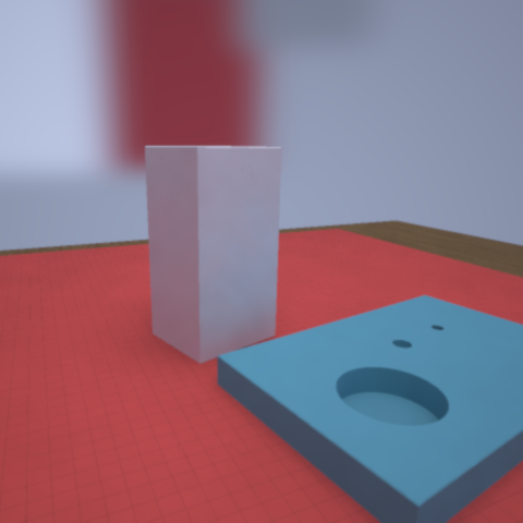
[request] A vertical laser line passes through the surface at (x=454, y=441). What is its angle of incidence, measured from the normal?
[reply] roughly 0 deg
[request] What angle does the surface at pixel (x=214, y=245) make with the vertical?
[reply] roughly 0 deg
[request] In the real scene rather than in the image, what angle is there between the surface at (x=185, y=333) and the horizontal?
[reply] roughly 90 deg
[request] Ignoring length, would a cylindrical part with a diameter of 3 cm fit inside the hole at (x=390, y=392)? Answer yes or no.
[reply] yes
